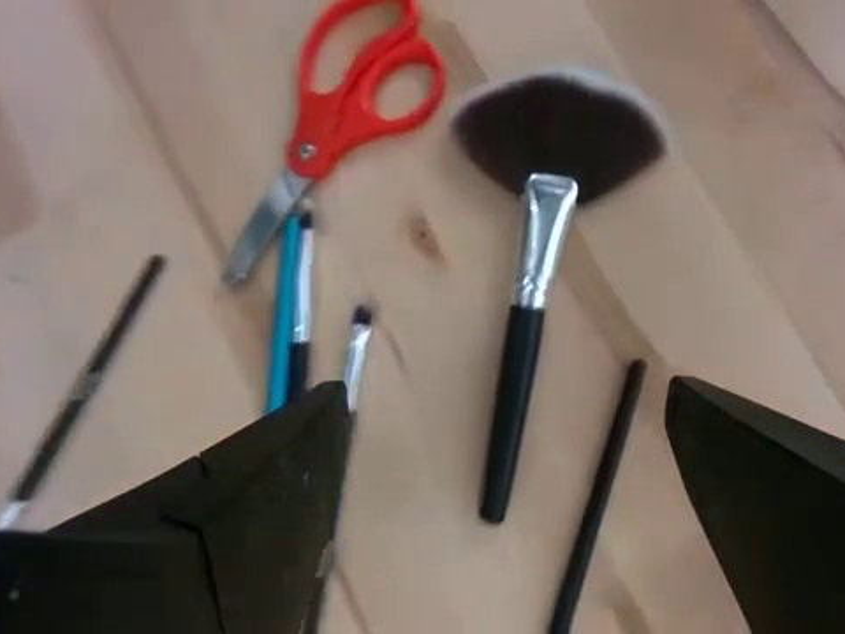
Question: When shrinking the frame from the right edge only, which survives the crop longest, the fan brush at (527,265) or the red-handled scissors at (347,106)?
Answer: the red-handled scissors

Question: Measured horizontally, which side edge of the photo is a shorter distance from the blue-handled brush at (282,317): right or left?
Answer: left

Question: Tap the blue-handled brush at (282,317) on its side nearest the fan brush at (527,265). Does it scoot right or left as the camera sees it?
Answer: left

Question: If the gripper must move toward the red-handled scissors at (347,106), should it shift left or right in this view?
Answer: left

